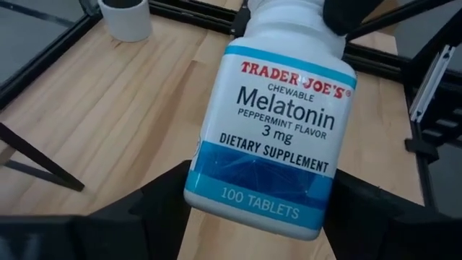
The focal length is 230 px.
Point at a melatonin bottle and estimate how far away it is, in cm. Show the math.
Pixel: (263, 165)
Edge pixels: (211, 95), (345, 128)
Apparent size = √((345 − 211)² + (128 − 95)²) = 138 px
Actual size ≈ 4.7 cm
Depth = focal length × actual size / apparent size = 230 × 4.7 / 138 = 7.8 cm
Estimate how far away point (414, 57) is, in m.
0.517
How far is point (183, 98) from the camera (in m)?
0.449
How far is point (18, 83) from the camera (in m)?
0.410
